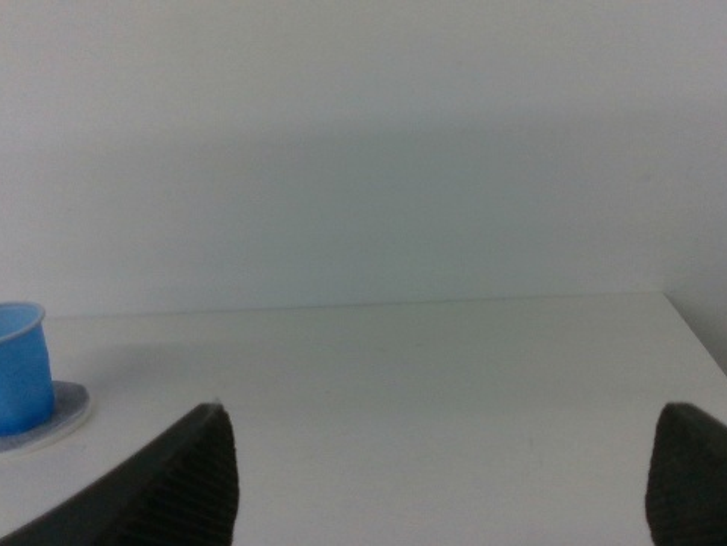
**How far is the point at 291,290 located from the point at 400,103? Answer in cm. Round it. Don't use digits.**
twenty-one centimetres

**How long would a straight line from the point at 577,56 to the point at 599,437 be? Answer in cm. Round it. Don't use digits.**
thirty-two centimetres

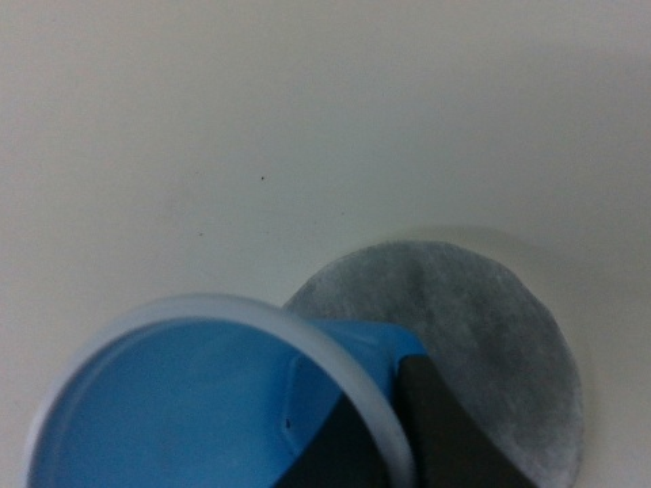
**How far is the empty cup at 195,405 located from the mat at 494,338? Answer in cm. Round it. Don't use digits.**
eight centimetres

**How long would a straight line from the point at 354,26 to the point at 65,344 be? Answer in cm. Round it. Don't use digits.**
fourteen centimetres

